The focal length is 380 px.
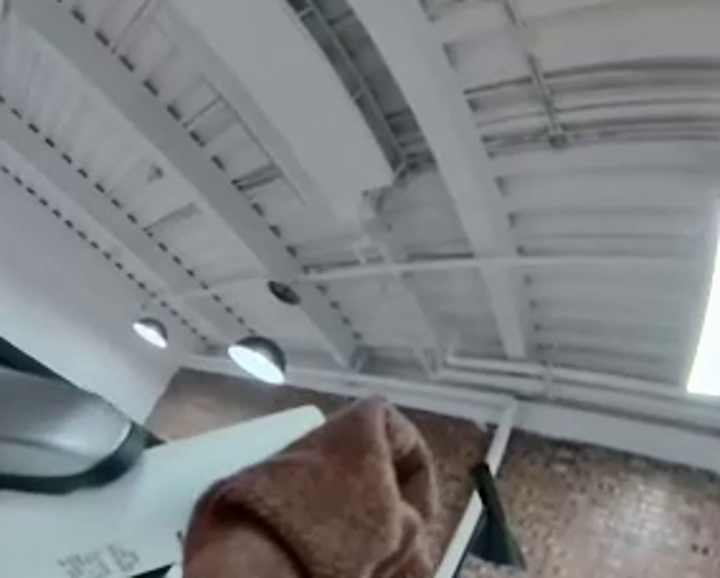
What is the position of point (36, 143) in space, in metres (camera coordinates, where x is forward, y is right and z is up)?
(3.294, -3.230, 1.818)

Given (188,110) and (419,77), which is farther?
(188,110)

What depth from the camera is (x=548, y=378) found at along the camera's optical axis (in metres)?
2.654

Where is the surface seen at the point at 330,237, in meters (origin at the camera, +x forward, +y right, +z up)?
(3.269, -0.233, 0.430)

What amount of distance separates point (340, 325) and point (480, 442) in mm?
1859

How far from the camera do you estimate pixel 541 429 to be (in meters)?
2.853

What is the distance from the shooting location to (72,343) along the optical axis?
4.766 m

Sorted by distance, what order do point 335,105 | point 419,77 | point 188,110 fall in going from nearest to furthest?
point 419,77 < point 335,105 < point 188,110

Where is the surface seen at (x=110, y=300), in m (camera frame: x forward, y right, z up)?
(5.305, -3.853, 0.027)

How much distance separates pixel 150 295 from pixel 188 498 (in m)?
6.643

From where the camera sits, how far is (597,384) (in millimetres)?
2523

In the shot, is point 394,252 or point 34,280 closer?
point 394,252

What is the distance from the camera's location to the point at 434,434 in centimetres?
327.4

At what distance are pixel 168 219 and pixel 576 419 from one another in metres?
4.316

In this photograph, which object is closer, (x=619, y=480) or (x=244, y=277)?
(x=619, y=480)

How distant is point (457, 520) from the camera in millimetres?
2595

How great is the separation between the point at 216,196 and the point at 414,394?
2.485 metres

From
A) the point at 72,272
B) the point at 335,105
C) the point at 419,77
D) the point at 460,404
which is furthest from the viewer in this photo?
the point at 72,272

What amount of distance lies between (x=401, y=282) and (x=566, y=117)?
1467mm

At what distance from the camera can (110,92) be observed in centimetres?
235.6

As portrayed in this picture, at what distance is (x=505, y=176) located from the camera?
7.354ft

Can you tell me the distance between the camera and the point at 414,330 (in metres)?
3.564

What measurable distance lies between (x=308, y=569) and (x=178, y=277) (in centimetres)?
511.6
